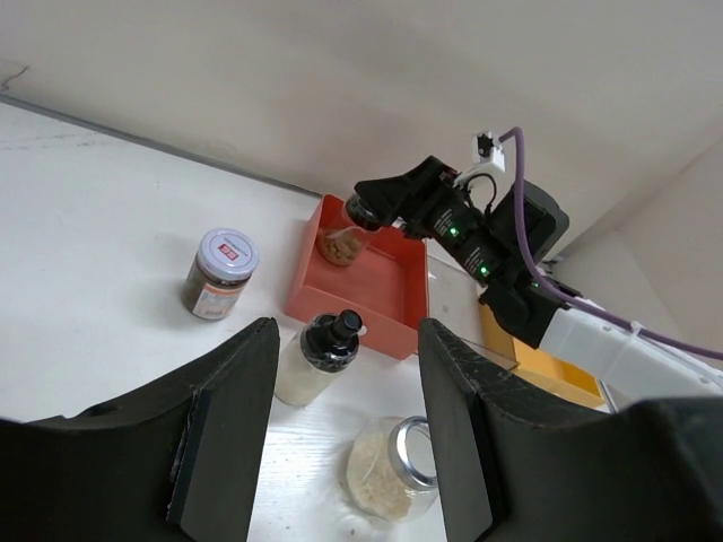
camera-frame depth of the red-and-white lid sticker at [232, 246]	46.0 cm
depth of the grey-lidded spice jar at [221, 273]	43.9 cm
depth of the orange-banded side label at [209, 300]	47.0 cm
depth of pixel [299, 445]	47.3 cm
